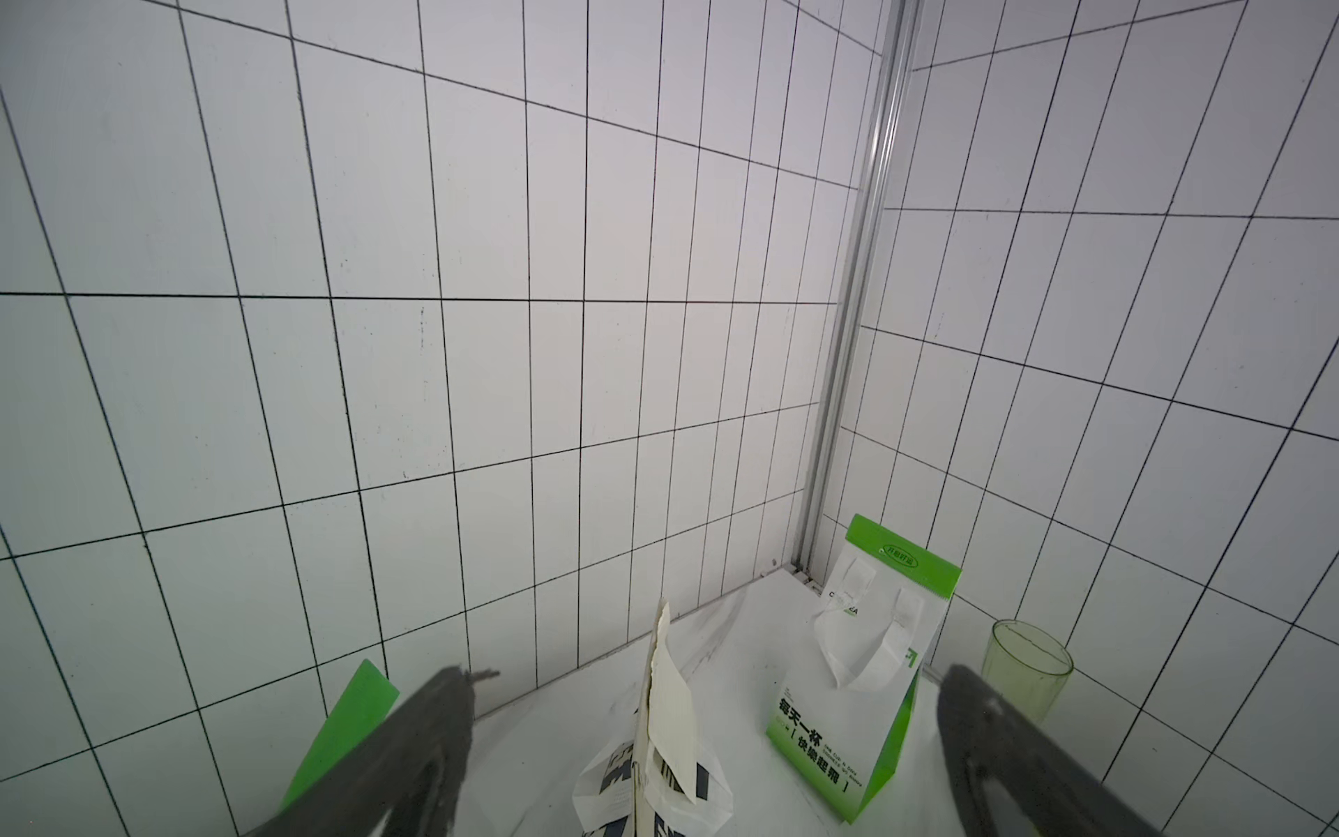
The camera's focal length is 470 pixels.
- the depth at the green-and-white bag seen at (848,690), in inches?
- ~19.2 inches.
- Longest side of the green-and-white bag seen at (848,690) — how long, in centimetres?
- ~26.6 centimetres.
